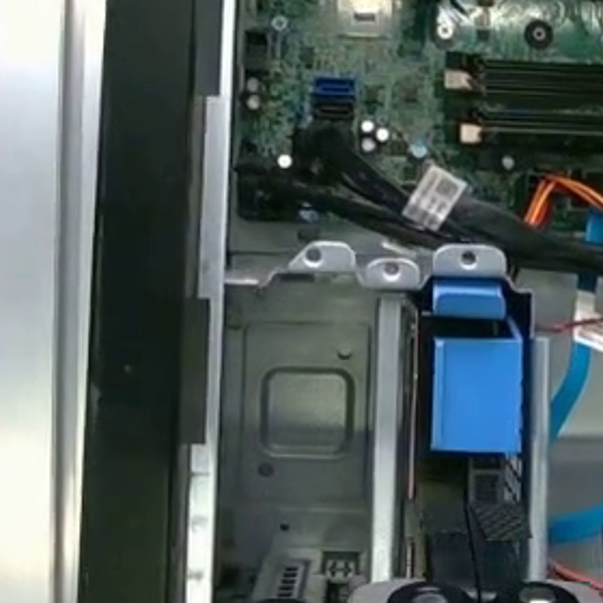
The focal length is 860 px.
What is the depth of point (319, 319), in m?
0.352
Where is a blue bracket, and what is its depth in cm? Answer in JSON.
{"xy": [477, 373], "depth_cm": 20.0}
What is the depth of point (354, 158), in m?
0.285
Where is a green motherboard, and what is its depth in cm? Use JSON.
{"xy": [511, 39], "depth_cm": 34.9}
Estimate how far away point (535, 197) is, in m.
0.311
